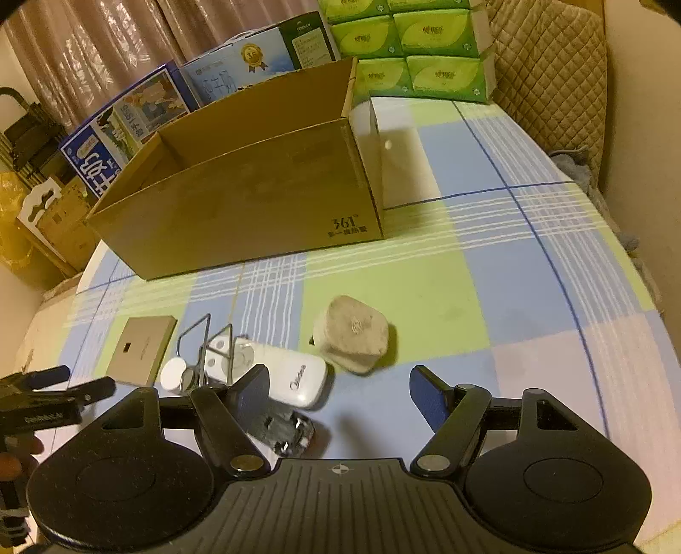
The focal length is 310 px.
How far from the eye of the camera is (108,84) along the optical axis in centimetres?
105.1

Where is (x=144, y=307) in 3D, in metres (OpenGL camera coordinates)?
(-0.255, -0.016, -0.355)

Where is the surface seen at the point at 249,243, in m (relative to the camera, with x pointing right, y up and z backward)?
(-0.093, 0.052, -0.312)

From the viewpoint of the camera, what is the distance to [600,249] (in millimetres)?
216

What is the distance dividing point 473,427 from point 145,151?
20.30 inches

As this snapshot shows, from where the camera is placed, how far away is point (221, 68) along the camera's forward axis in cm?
43.7

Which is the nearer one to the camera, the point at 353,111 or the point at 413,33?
the point at 353,111

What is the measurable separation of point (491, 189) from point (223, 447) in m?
0.336

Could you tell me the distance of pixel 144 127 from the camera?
451 mm

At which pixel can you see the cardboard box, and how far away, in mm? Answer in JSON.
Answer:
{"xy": [256, 209], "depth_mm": 272}

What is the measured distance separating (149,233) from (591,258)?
1.456 feet

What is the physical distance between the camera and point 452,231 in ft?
0.920

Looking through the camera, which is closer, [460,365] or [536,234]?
[460,365]

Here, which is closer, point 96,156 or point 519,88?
point 96,156

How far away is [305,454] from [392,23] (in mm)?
576

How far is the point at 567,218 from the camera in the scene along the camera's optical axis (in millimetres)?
247

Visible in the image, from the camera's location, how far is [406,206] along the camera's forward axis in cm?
31.9

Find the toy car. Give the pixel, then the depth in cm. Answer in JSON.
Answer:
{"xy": [285, 433], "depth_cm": 19.1}

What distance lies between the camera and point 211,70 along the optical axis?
17.53 inches
